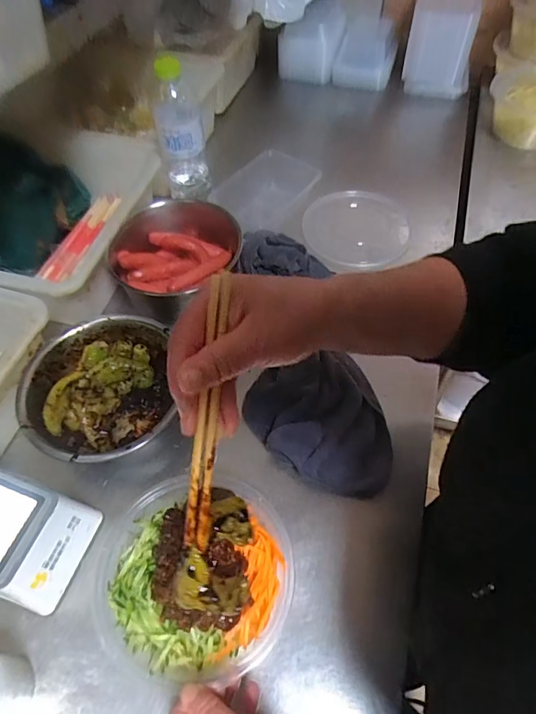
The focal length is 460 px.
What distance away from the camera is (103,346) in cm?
56.1

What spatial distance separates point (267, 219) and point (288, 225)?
0.038 metres

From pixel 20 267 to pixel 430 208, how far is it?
2.116 ft

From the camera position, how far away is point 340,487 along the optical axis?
485mm

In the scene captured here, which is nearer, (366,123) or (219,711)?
(219,711)

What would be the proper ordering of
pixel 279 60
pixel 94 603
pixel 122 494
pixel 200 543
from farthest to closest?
pixel 279 60
pixel 122 494
pixel 94 603
pixel 200 543

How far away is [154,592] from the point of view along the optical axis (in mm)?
376

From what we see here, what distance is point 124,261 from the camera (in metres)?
0.602

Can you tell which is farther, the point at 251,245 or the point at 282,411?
the point at 251,245

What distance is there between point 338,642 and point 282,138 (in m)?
0.974

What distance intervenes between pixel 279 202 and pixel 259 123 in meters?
0.354

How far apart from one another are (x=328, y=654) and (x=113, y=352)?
0.392 metres

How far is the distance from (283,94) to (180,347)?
93.0cm

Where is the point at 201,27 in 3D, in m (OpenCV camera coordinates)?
(-0.124, -0.612, 0.848)

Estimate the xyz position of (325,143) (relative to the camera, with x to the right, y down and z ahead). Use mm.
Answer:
(129, -484, 1031)

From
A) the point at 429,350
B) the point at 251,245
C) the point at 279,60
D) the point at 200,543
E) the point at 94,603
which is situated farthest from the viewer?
the point at 279,60

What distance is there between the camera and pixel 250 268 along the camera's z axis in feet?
2.066

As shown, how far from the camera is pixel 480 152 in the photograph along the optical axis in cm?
86.8

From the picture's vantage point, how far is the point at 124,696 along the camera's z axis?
0.399 m

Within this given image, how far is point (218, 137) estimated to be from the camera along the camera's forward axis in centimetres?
101.0

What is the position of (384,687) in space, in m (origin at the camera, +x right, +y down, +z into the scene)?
(0.101, 0.288, 0.397)

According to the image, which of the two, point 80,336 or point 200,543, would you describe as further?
point 80,336

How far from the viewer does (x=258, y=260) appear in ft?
2.055
